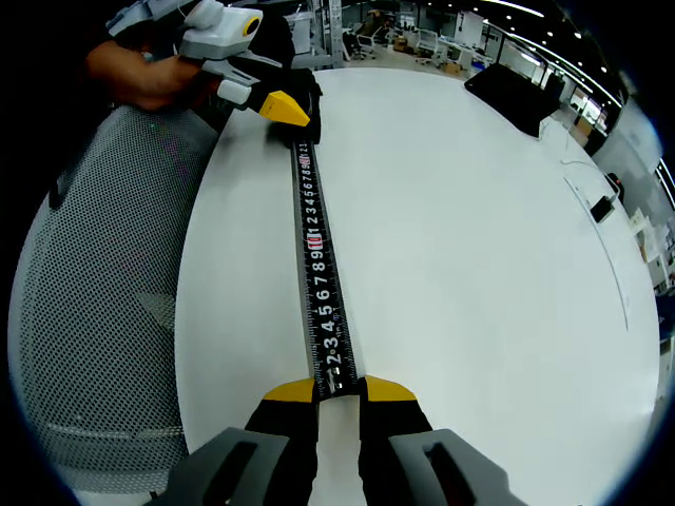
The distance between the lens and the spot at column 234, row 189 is 20.3 centimeters.
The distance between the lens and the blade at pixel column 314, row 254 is 14.6 centimeters.
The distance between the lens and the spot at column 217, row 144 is 25.1 centimeters.
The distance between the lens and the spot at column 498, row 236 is 16.6 centimeters.
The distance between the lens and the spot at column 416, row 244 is 16.5 centimeters.
